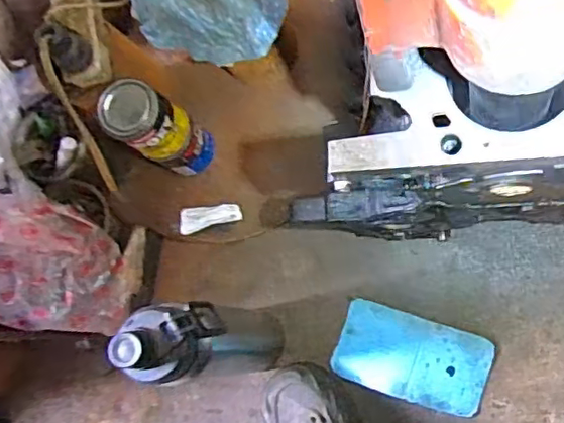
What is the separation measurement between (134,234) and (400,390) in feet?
1.309

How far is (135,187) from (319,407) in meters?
0.370

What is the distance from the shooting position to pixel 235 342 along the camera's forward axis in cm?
77.2

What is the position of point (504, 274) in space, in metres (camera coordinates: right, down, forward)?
(0.270, 0.075, 0.676)

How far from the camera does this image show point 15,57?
0.843m

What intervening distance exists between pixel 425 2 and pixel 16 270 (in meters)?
0.600

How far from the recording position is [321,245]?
0.772 meters

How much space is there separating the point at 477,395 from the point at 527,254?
0.179m

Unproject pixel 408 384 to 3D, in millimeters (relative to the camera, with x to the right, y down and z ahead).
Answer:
(150, 205, 674)

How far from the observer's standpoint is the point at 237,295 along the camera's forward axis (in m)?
0.783

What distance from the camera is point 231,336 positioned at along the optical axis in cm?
77.1

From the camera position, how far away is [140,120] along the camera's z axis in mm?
698

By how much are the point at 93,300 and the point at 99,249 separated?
0.198 ft

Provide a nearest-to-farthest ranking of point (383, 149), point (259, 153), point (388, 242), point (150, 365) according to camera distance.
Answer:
1. point (383, 149)
2. point (150, 365)
3. point (388, 242)
4. point (259, 153)

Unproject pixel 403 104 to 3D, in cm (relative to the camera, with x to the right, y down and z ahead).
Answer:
(8.8, -7.6, 42.4)

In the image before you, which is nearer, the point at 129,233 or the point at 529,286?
the point at 529,286

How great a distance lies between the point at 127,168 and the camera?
2.645 ft

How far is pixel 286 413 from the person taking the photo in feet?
2.267

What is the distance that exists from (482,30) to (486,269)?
456 mm

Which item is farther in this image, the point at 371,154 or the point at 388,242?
the point at 388,242

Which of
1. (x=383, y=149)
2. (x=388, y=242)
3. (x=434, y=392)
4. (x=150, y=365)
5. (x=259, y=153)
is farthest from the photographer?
(x=259, y=153)

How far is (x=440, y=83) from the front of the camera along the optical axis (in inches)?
16.44

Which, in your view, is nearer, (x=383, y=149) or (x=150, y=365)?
(x=383, y=149)
